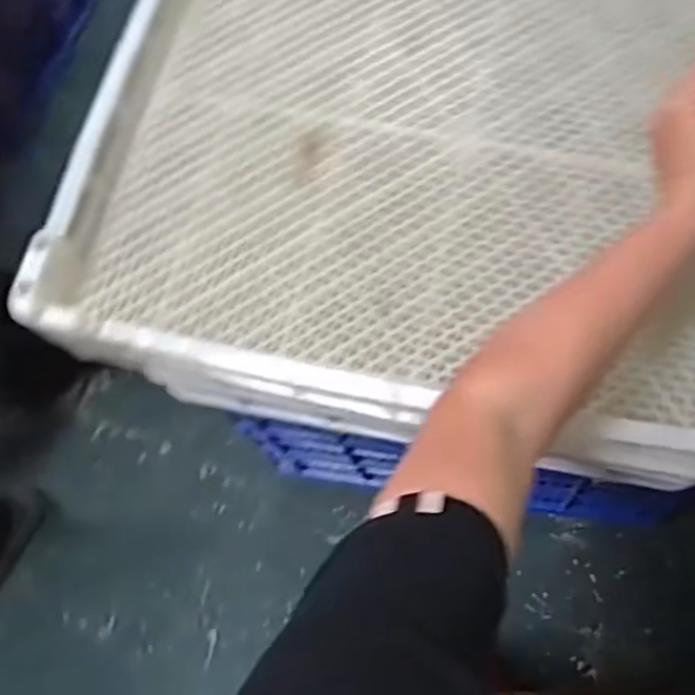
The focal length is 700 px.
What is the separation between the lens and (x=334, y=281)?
24.88 inches

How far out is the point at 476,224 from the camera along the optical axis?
2.046 feet

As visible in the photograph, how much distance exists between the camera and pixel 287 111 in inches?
27.48

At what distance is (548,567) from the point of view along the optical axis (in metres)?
1.102

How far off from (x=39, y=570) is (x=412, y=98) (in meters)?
1.016

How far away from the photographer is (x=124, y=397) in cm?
136.6

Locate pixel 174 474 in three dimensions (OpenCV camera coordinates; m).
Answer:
(-0.298, 0.231, 1.300)

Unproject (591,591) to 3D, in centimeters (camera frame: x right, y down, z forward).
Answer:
(40.2, 40.2, 107.8)

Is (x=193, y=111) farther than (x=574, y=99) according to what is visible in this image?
Yes

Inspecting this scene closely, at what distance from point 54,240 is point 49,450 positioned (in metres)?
0.785

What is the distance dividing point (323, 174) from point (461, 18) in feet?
0.711

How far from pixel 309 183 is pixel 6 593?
3.158 feet

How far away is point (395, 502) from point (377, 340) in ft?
0.952

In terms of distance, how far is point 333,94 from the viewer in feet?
2.285

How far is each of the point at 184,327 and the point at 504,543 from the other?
399mm

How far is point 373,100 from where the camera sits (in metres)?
0.688

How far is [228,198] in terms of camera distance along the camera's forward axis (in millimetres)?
676

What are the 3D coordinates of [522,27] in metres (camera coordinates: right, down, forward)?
(0.175, -0.311, 0.694)

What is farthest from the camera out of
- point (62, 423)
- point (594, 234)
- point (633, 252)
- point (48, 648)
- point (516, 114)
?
point (62, 423)

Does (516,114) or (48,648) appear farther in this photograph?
(48,648)

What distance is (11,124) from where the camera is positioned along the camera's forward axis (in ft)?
5.294

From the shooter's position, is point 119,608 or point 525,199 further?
point 119,608

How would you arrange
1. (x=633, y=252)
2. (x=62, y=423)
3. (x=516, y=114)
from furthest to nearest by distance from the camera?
(x=62, y=423), (x=516, y=114), (x=633, y=252)
